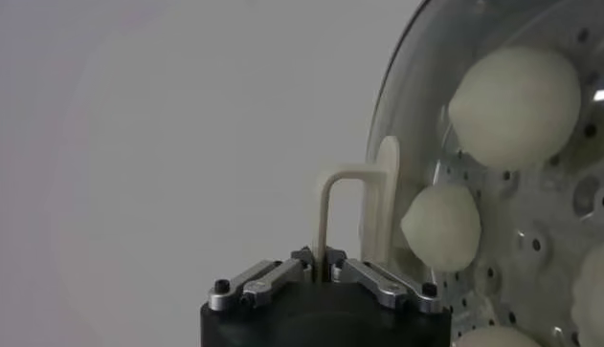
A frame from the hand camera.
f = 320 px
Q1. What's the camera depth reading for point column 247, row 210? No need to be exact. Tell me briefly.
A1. Depth: 490 mm.

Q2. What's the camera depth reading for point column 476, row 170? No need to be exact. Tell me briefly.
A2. Depth: 256 mm.

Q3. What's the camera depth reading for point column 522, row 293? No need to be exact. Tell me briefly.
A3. Depth: 202 mm.

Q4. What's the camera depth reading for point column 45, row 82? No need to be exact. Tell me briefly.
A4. Depth: 450 mm.

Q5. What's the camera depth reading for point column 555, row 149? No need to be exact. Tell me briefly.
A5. Depth: 174 mm.

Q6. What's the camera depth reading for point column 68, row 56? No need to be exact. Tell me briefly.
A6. Depth: 447 mm.

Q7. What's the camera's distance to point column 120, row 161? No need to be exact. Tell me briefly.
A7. Somewhere near 470 mm.

